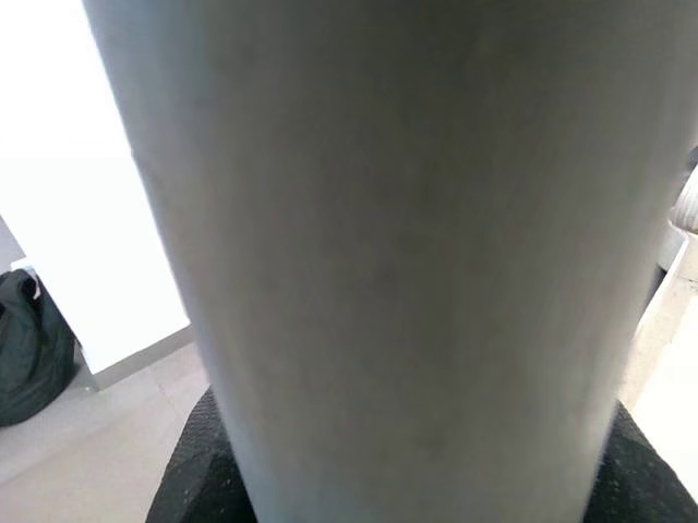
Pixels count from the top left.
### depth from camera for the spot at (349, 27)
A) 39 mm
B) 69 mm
A) 39 mm

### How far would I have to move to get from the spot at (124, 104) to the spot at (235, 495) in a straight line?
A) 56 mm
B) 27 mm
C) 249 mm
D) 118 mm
A) 56 mm

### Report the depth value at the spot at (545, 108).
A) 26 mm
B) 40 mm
B) 40 mm

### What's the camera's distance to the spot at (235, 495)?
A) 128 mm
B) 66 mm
B) 66 mm

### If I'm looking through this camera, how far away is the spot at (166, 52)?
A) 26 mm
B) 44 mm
B) 44 mm

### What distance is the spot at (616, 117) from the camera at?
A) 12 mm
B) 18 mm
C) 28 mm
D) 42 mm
D) 42 mm

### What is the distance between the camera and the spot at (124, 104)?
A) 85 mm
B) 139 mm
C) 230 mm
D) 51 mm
D) 51 mm

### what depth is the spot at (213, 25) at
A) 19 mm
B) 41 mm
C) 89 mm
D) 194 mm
B) 41 mm

